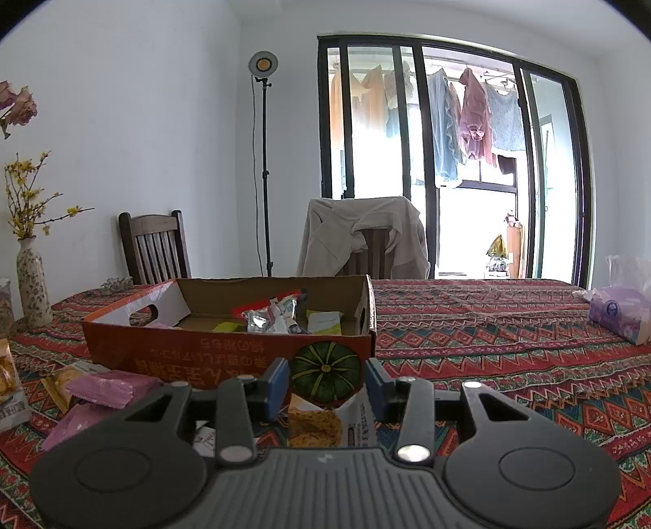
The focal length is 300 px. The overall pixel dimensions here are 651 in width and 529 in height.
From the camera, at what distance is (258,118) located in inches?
66.54

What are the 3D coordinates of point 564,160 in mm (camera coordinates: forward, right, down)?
(1932, 2199, -1233)

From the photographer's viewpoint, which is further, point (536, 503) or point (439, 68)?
point (439, 68)

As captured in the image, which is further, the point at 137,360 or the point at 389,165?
the point at 389,165

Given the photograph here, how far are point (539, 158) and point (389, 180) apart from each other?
131.0cm

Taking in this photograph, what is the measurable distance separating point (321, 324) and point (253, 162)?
1814 millimetres

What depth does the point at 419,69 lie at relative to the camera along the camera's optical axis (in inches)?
67.41

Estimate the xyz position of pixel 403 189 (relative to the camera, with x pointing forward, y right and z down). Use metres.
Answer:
(2.011, 0.548, -0.740)

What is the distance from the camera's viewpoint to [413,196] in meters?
2.035

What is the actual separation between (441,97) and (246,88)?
5.513ft

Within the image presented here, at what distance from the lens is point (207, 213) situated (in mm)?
1540

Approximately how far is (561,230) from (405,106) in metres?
1.751

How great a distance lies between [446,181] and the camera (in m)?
2.323

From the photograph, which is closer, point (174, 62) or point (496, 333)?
point (496, 333)

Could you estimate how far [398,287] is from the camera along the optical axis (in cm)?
64.5

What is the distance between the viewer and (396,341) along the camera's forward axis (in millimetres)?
385

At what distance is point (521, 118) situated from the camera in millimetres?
2275

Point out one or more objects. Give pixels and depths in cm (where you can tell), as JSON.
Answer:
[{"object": "box", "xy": [228, 358], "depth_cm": 24.8}, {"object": "purple tissue pack", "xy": [618, 318]}]
